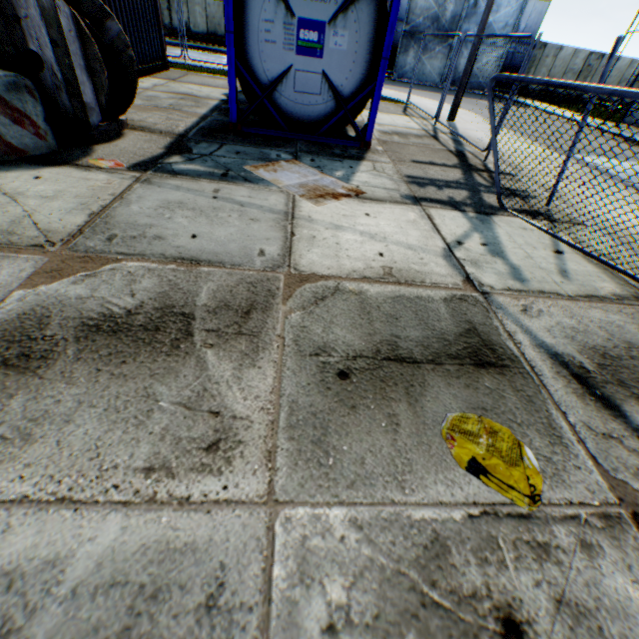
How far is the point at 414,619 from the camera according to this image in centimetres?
128

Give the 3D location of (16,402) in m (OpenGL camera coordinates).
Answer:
(-1.63, -0.45, -1.72)

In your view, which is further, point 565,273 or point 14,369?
point 565,273

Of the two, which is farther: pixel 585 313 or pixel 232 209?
pixel 232 209

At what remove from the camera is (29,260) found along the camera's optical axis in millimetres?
2623

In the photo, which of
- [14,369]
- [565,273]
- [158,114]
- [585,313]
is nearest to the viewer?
[14,369]

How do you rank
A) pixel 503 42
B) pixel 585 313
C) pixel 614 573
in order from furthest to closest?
pixel 503 42
pixel 585 313
pixel 614 573

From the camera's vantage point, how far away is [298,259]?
3.17m

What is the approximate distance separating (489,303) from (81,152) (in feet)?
18.6

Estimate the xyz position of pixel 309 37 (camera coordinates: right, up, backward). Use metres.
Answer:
(-0.19, 4.98, -5.64)

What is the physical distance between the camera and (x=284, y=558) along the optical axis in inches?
53.8

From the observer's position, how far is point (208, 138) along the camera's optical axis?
5.87 meters

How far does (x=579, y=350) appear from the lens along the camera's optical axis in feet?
8.77

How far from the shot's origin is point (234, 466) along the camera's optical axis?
1.62 meters

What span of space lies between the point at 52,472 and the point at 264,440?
3.22 ft

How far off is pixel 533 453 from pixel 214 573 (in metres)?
1.82

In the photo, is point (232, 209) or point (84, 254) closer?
point (84, 254)

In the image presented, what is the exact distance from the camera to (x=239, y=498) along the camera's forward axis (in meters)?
1.52

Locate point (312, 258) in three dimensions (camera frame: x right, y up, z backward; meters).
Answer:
(-0.08, 0.62, -3.22)

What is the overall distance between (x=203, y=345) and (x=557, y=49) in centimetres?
3586

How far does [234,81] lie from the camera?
6.02 m

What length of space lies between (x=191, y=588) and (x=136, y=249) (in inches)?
105

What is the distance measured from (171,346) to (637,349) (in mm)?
3823
